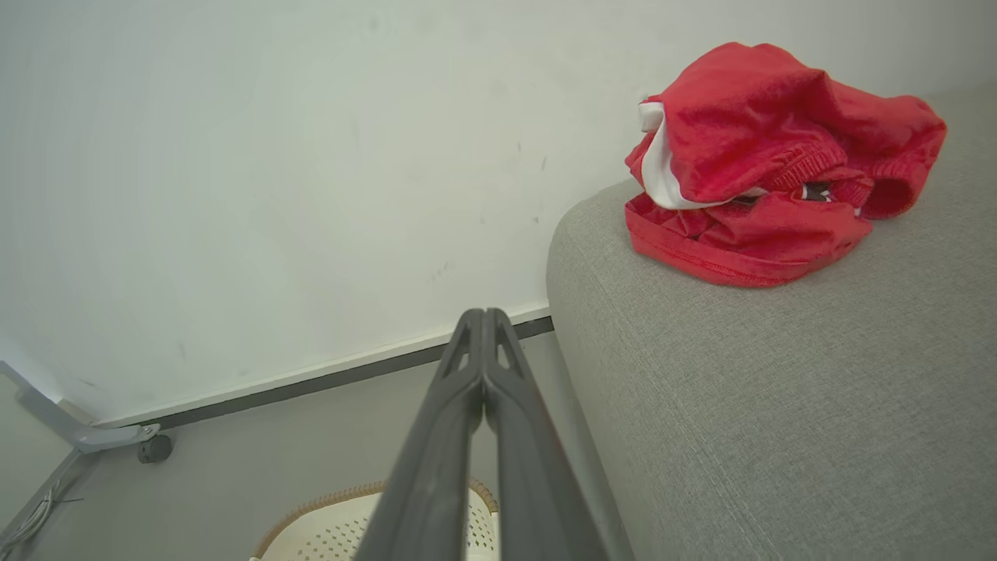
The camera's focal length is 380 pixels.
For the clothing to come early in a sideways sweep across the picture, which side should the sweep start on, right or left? right
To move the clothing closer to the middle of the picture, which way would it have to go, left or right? left
